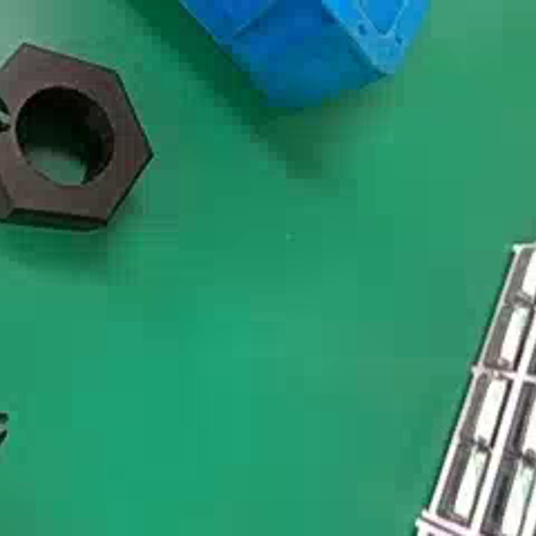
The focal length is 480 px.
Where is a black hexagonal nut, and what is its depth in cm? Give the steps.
Pixel: (48, 83)
Edges: (5, 220), (107, 67)
Span in pixels = sqrt((107 - 5)**2 + (220 - 67)**2) = 184 px
Real span ~ 9.6 cm
Distance = focal length * real span / span in pixels = 480 * 9.6 / 184 = 25.0 cm
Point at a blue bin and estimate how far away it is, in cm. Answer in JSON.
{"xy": [313, 48], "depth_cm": 31.0}
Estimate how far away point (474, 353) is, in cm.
52.6
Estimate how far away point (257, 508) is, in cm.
37.2
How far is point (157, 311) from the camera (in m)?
0.329
